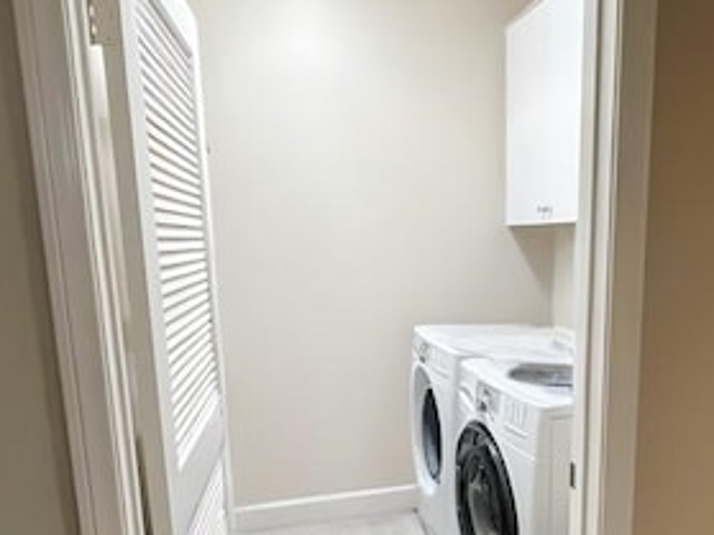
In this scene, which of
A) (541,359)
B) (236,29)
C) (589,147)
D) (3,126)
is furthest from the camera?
(236,29)

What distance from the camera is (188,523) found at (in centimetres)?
136

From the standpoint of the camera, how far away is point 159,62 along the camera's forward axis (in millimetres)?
1487

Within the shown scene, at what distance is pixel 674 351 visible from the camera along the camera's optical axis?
1.21m

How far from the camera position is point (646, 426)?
1207 millimetres

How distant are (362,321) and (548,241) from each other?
3.29 ft

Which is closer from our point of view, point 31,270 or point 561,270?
point 31,270

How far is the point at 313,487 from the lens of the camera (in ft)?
10.6

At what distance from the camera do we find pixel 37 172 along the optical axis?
3.32ft

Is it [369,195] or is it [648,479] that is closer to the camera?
[648,479]

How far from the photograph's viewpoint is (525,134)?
2.90m

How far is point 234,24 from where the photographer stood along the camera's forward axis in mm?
3075

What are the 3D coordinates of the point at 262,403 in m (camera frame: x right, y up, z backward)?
(-0.44, -0.66, -3.18)

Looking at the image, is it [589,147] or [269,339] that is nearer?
[589,147]

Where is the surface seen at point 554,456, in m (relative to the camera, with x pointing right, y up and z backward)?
(0.51, -0.49, -1.63)

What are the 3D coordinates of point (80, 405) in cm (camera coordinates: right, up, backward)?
(-41, -22, -104)

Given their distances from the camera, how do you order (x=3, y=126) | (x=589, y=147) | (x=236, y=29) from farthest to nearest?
(x=236, y=29) > (x=589, y=147) > (x=3, y=126)

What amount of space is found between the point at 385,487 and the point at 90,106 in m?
2.63

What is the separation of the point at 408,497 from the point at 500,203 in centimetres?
154

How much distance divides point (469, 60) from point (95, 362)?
2.63m

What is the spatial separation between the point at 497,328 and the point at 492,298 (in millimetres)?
215

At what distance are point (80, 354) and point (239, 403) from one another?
7.22 ft

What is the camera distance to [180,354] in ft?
4.88
